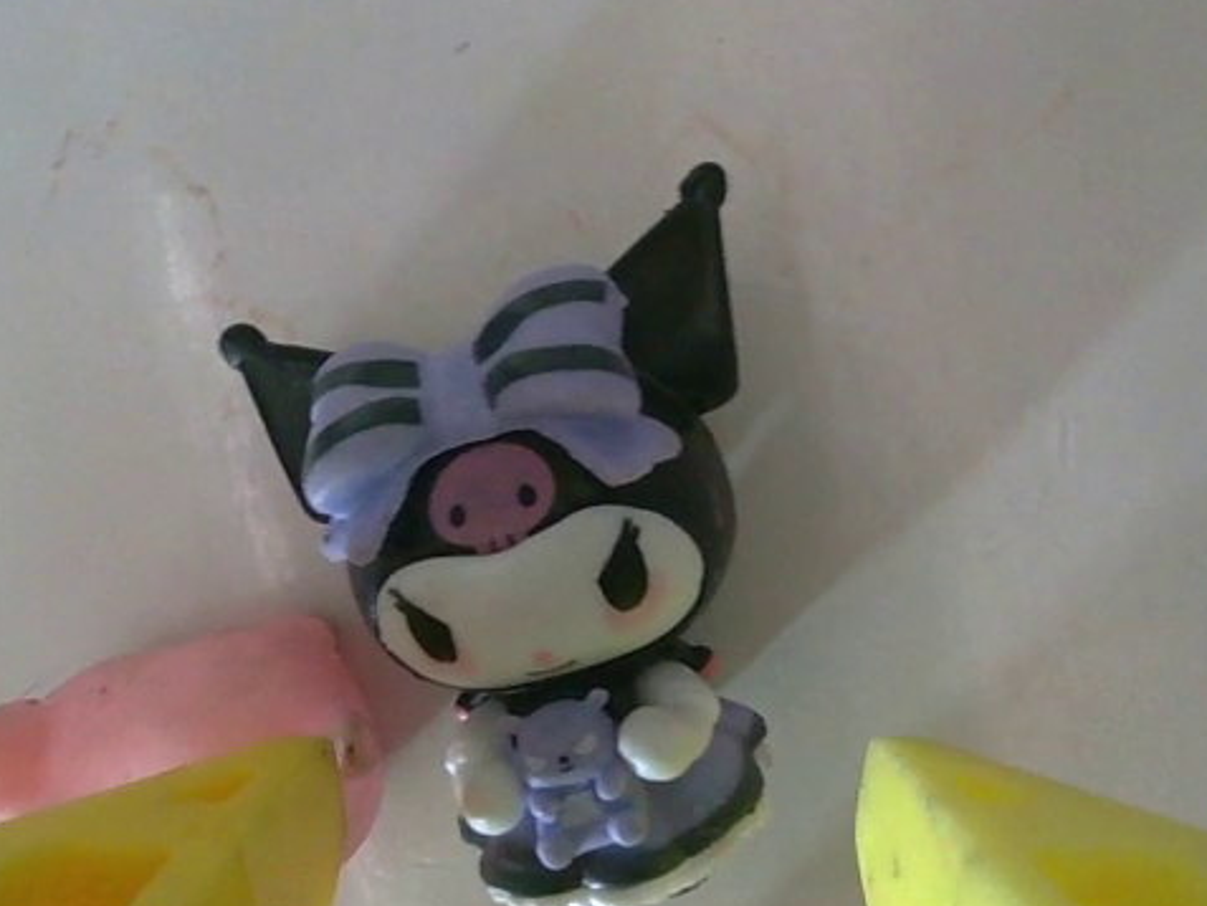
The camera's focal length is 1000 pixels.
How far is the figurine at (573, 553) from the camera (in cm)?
9.2
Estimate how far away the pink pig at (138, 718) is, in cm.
10.2
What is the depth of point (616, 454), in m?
0.09
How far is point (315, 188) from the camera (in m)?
0.12
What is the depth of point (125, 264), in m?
0.12
